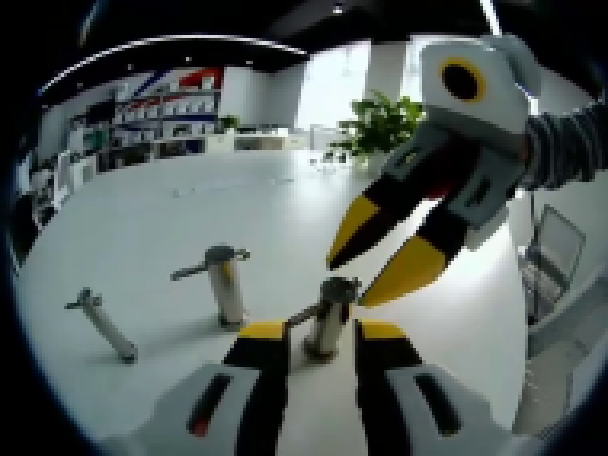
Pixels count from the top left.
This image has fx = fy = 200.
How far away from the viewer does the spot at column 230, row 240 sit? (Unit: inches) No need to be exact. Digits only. 9
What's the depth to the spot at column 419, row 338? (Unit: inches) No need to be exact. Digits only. 6
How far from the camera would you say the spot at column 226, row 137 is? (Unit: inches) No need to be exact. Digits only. 95
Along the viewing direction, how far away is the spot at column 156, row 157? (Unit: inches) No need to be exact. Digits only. 118
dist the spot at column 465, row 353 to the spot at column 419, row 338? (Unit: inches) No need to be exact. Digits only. 2
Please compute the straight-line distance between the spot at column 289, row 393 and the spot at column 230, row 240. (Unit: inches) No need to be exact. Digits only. 7
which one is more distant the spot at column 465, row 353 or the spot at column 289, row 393 spot at column 465, row 353
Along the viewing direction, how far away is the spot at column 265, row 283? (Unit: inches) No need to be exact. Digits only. 7
